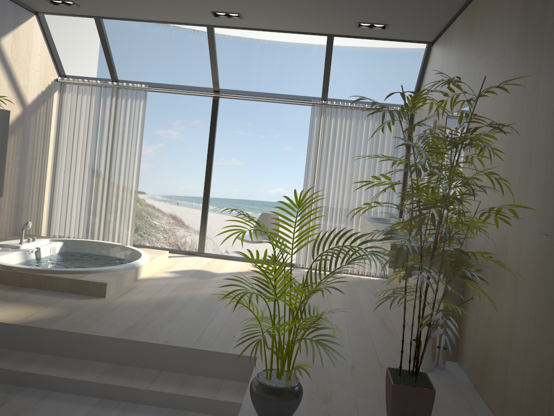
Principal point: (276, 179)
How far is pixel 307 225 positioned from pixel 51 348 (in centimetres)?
338

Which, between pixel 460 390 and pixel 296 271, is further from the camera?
pixel 296 271

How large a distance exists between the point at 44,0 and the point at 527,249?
17.0ft

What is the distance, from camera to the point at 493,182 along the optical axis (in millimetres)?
2010

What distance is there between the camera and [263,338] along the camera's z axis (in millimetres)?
2088

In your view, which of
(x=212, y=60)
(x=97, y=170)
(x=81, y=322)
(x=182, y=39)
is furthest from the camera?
(x=182, y=39)

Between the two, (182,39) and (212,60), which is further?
(182,39)

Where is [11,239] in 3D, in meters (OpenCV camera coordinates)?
(-2.98, 0.68, 5.36)

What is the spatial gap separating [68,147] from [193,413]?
4384 mm

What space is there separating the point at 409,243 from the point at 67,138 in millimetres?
5313

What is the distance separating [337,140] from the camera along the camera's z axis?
5.90 m

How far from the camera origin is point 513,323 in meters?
2.50

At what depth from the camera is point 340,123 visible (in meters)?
5.88

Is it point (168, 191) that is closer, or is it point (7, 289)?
point (7, 289)

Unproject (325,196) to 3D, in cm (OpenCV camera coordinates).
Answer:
(61, 21, 592)

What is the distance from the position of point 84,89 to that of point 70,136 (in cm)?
63

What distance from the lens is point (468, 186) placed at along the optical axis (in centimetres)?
218

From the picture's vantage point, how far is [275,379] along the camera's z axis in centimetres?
230

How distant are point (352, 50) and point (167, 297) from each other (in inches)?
528

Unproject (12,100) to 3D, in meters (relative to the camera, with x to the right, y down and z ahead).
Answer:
(-2.95, -0.88, 5.34)

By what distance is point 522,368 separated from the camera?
92.4 inches

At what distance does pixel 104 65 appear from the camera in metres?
14.7

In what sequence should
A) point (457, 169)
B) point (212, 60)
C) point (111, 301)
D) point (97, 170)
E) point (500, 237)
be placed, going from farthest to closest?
point (97, 170) > point (212, 60) > point (111, 301) > point (500, 237) > point (457, 169)
